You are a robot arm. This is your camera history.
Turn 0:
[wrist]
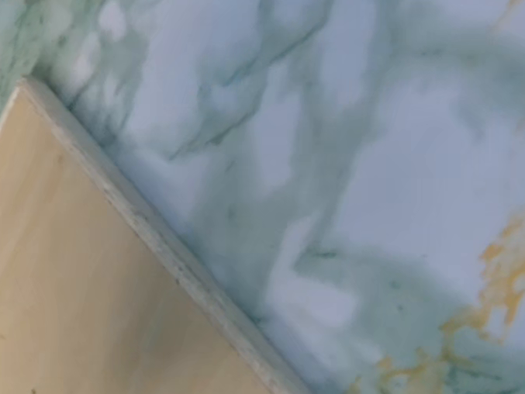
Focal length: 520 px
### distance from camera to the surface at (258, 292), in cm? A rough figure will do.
11 cm

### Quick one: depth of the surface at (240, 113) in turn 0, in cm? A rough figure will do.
12 cm

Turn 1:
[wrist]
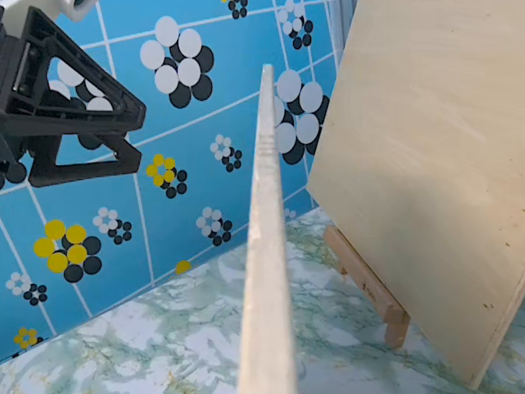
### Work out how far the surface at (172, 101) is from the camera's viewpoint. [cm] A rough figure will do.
76 cm

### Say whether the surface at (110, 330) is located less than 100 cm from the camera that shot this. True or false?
true

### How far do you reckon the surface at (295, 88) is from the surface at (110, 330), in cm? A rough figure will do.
45 cm

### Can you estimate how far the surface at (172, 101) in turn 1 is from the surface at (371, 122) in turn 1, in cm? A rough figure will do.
29 cm

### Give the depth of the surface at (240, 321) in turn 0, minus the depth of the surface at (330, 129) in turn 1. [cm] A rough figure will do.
-60 cm

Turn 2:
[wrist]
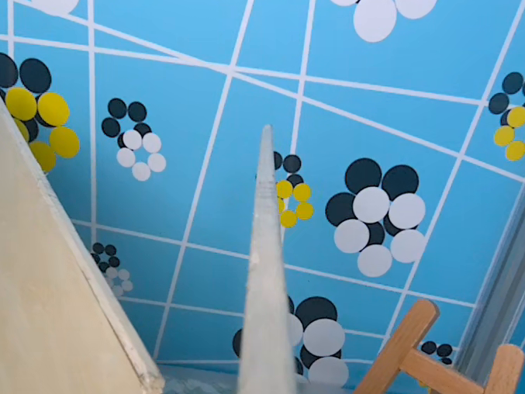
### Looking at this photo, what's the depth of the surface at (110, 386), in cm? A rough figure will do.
19 cm

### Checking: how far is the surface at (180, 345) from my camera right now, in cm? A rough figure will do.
66 cm

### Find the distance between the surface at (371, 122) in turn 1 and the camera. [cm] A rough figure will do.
61 cm

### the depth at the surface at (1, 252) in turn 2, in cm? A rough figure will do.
32 cm

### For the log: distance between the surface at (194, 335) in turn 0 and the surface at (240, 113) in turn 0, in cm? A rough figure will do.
5 cm

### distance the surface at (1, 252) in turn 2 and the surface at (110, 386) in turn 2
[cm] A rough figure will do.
18 cm

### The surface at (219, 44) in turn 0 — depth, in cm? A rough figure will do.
12 cm

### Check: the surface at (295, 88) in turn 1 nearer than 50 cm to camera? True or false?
false

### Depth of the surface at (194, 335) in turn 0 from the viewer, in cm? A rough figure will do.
12 cm

